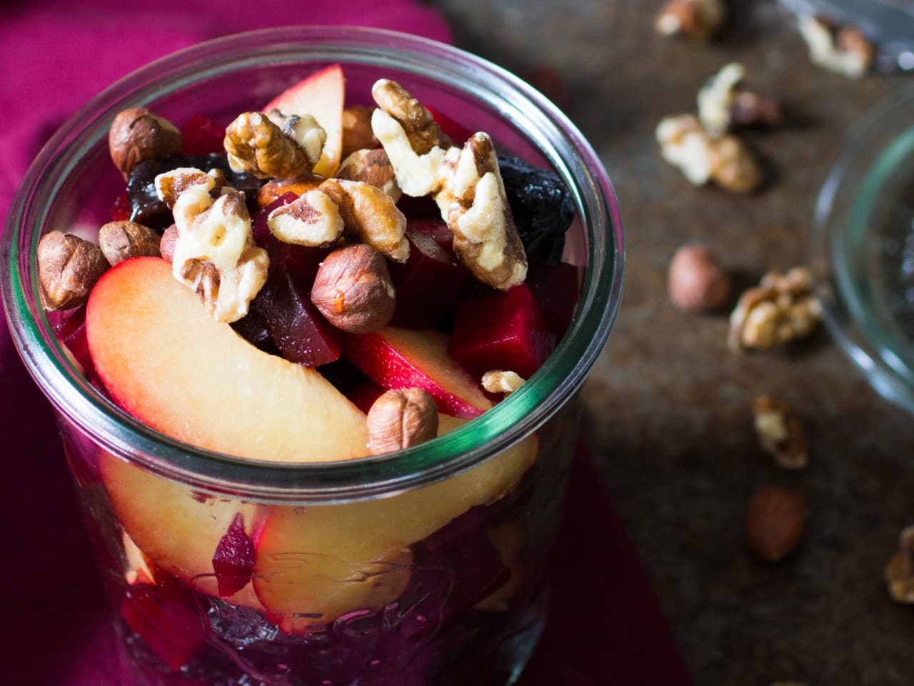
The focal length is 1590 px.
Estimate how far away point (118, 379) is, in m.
0.262
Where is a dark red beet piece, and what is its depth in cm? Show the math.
Location: (502, 333)
Edge pixels: (451, 335), (554, 334)
Apparent size = sqrt((554 - 451)^2 + (335 - 334)^2) = 103 px
Physical size ≈ 1.7 cm
Distance from the camera = focal length * physical size / apparent size = 1590 * 1.7 / 103 = 26.2 cm
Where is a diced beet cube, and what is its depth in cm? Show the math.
Location: (296, 319)
Edge pixels: (268, 275), (323, 364)
Apparent size = sqrt((323 - 268)^2 + (364 - 275)^2) = 105 px
Physical size ≈ 1.7 cm
Distance from the camera = focal length * physical size / apparent size = 1590 * 1.7 / 105 = 25.7 cm
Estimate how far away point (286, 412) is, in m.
0.255
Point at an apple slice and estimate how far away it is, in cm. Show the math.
Location: (209, 375)
Edge pixels: (88, 304), (363, 454)
Apparent size = sqrt((363 - 88)^2 + (454 - 304)^2) = 313 px
Physical size ≈ 5.1 cm
Distance from the camera = focal length * physical size / apparent size = 1590 * 5.1 / 313 = 25.9 cm
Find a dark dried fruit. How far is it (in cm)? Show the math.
Location: (154, 167)
Edge pixels: (127, 198), (251, 175)
Apparent size = sqrt((251 - 127)^2 + (198 - 175)^2) = 126 px
Physical size ≈ 2.2 cm
Distance from the camera = focal length * physical size / apparent size = 1590 * 2.2 / 126 = 27.8 cm
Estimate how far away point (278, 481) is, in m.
0.248
